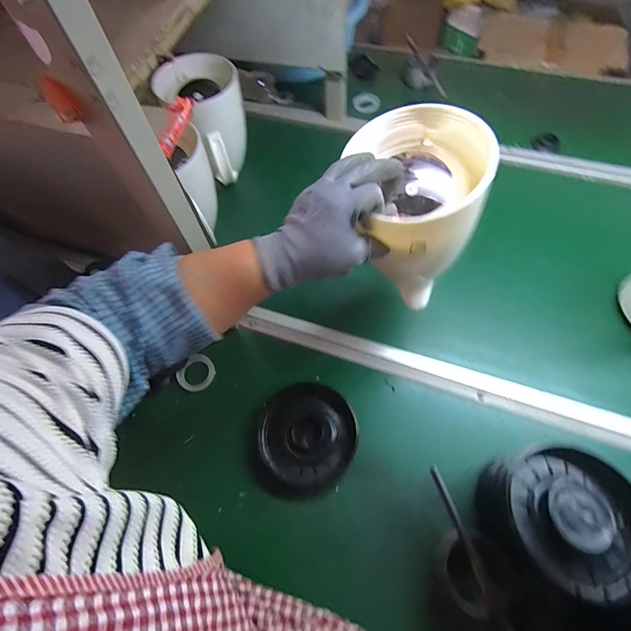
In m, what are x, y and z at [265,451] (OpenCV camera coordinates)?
(-0.071, 0.191, 0.498)

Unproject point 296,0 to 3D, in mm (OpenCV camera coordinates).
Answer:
(-33, -552, 620)

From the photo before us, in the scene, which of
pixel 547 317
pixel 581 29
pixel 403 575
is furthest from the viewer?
pixel 581 29

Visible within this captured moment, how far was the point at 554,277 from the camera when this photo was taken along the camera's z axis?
1.963ft

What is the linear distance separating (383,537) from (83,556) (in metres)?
0.435

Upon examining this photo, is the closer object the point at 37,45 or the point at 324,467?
the point at 37,45

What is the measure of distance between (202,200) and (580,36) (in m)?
1.297

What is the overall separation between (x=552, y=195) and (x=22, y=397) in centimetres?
72.5

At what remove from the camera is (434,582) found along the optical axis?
43.6cm

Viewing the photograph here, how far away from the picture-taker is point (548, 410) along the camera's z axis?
518 mm

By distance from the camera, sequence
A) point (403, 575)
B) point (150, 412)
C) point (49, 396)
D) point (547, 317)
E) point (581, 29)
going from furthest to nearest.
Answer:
point (581, 29)
point (547, 317)
point (150, 412)
point (403, 575)
point (49, 396)

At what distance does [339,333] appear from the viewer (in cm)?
58.7

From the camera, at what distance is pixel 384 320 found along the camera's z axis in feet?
2.113

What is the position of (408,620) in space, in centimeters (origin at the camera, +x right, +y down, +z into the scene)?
(12.1, 39.6, 45.9)

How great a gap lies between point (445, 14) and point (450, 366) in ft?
7.806

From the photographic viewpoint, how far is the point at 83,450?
231mm

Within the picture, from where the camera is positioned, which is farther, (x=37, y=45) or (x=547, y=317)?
(x=547, y=317)

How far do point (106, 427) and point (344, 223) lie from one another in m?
0.254

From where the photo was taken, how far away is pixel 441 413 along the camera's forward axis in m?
0.520

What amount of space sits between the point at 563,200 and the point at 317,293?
43.3 cm

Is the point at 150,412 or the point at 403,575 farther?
the point at 150,412

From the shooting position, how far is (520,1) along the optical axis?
1.917 m

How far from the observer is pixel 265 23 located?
626 mm
